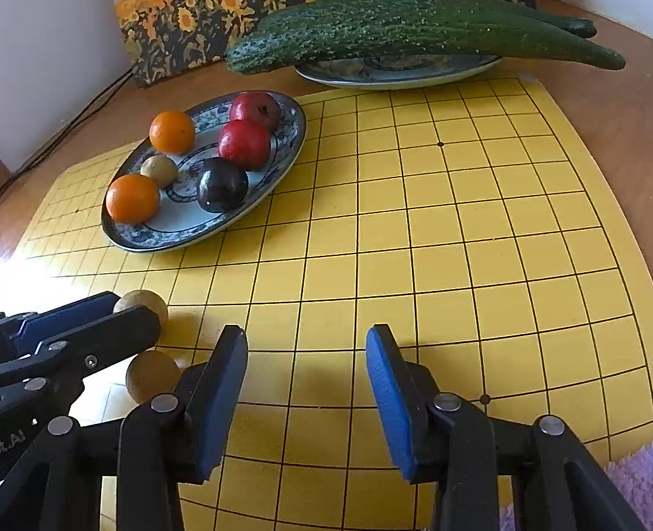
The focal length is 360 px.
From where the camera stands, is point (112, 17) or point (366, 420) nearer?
point (366, 420)

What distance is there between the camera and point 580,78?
19.4 centimetres

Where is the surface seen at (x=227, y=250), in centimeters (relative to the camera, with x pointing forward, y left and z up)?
(17.8, 5.0, 0.7)

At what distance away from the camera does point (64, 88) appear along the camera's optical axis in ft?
1.299

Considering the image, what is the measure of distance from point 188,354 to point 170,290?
0.134 feet

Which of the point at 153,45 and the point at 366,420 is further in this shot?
the point at 153,45

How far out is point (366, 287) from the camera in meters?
0.147

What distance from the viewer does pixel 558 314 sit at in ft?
0.386

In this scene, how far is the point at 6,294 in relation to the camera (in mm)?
218

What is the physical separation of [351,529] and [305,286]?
0.100 metres

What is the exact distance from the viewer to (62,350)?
9.2cm

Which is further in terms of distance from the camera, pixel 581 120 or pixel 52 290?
pixel 52 290

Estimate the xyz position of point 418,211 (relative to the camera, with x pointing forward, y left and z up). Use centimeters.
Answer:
(16.2, -4.3, 2.5)

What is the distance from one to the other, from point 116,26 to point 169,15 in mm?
153

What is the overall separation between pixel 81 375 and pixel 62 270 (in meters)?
0.158

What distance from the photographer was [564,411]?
0.098 metres

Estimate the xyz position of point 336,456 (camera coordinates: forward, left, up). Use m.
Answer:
(0.112, -0.004, -0.066)

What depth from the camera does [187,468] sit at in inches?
2.49

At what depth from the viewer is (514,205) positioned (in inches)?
5.89

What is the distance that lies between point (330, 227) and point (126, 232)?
0.126m

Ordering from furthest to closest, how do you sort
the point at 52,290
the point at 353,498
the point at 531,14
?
the point at 52,290, the point at 531,14, the point at 353,498

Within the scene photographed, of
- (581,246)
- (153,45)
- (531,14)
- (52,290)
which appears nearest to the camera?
(581,246)

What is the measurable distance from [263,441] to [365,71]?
0.244 meters
